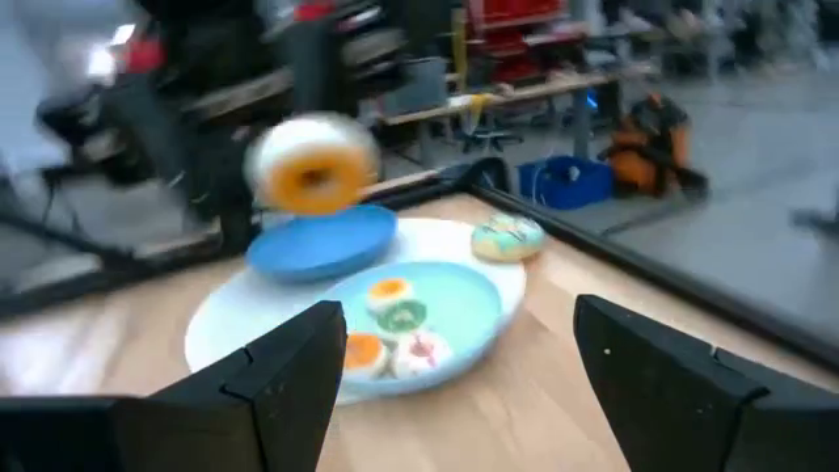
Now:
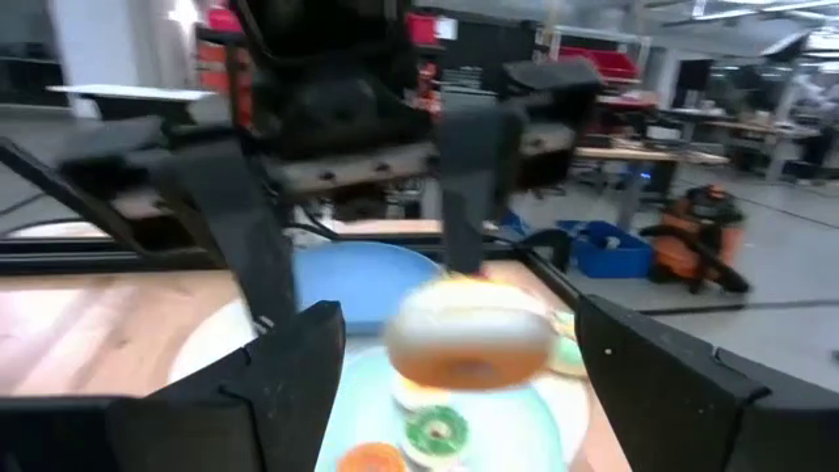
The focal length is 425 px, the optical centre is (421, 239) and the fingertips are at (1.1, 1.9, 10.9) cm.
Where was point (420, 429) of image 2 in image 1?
[388, 319]
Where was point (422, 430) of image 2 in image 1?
[390, 319]
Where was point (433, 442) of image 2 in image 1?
[399, 324]
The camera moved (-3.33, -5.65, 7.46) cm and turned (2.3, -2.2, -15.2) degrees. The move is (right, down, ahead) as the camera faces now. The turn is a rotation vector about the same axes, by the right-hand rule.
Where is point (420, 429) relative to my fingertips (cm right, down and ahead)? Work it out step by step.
In image 1: (388, 319)
Lens distortion: small
Corrected for the turn = (388, 319) rotated by (-2.3, 2.2, 15.2) degrees = (382, 327)
Shift in y = 327 - 429 = -102 px
Pixels from centre = 327 - 239 = 88 px
Depth = (focal length · move down - pixels from centre · move ahead) / shift = (425 · (-5.65) - 88 · 7.46) / (-102) = (-2401.25 - 656.48) / (-102) = -3057.73 / (-102) = 30.0 cm
Right of the camera = (x - centre x) · depth / focal length = (420 - 421) · 30.0 / 425 = -0.1 cm
Down from the camera = (y - centre y) · depth / focal length = (429 - 239) · 30.0 / 425 = 13.4 cm
Offset = (right, down, depth) - fingertips = (-0.1, 13.4, 30.0) - (1.1, 1.9, 10.9) = (-1.2, 11.5, 19.1) cm
If I closed now, would that point be between the fingertips? no
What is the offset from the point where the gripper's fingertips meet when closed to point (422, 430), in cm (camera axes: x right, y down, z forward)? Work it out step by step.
In image 1: (390, 319)
Lens distortion: small
Corrected for the turn = (390, 319) rotated by (-2.3, 2.2, 15.2) degrees = (384, 327)
Shift in y = 327 - 430 = -103 px
Pixels from centre = 327 - 239 = 88 px
Depth = (focal length · move down - pixels from centre · move ahead) / shift = (425 · (-5.65) - 88 · 7.46) / (-103) = (-2401.25 - 656.48) / (-103) = -3057.73 / (-103) = 29.7 cm
Right of the camera ≈ 0.1 cm
Down from the camera ≈ 13.5 cm
Offset = (right, down, depth) - fingertips = (0.1, 13.5, 29.7) - (1.1, 1.9, 10.9) = (-1.0, 11.6, 18.8) cm
If I closed now, would that point be between the fingertips? no
